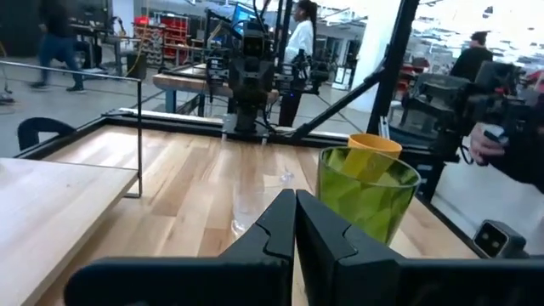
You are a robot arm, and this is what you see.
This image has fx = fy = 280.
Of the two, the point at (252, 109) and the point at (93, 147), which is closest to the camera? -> The point at (93, 147).
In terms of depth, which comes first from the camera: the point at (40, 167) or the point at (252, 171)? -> The point at (40, 167).
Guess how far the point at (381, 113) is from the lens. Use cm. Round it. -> ~78 centimeters.
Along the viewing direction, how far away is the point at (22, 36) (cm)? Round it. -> ~387 centimeters.
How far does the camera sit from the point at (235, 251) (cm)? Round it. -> ~6 centimeters.
